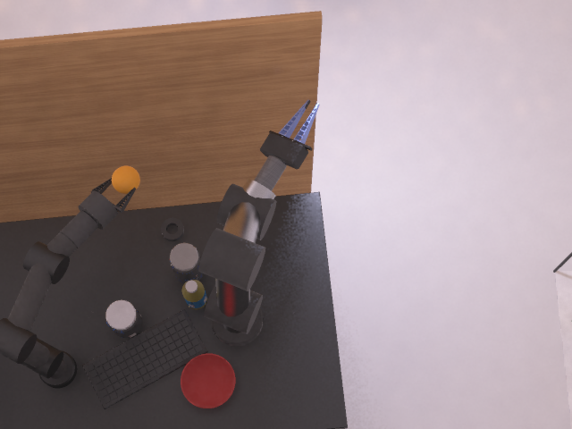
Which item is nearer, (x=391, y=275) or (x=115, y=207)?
(x=115, y=207)

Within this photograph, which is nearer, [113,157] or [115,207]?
[115,207]

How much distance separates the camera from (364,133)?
3.481 metres

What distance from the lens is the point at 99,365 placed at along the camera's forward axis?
2.517 metres

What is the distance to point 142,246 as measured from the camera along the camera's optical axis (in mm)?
2633

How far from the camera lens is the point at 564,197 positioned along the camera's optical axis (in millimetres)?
3404

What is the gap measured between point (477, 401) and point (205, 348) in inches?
43.10

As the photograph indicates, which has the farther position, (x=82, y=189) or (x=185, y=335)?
(x=82, y=189)

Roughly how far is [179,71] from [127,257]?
564 millimetres

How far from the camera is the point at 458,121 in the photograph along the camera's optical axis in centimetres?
349.5

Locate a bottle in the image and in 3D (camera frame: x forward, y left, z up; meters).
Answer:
[194,294], at (2.467, 0.232, -0.203)

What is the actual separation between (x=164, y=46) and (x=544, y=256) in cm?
169.7

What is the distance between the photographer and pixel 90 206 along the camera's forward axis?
2251 mm

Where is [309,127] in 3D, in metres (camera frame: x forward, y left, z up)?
(2.381, -0.058, 0.213)

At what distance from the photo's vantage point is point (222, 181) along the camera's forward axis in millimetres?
3107

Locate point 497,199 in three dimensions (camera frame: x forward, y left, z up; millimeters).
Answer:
(3401, -740, 52)

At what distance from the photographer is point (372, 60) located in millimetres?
3572

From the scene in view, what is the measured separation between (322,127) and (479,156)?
56.9 centimetres
